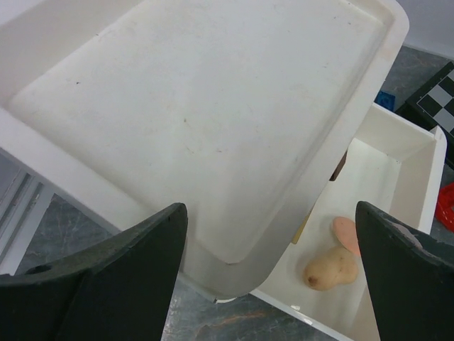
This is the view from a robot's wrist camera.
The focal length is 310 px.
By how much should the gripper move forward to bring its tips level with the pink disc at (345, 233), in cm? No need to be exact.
Around 7 cm to go.
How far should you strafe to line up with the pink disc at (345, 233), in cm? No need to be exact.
Looks like 8 cm right.
